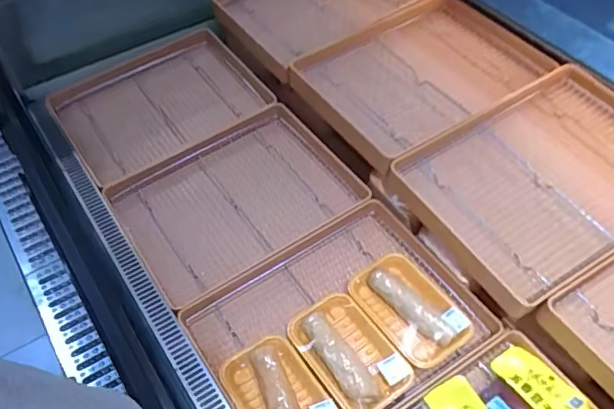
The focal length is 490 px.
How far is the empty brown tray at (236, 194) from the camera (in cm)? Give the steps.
Endpoints: (135, 253), (323, 143)
Real size ≈ 39.8 cm
Size in pixels = √((323 − 135)² + (253 − 143)²) = 218 px
Distance from the camera = focal length × real size ÷ size in pixels = 490 × 39.8 ÷ 218 = 89.5 cm
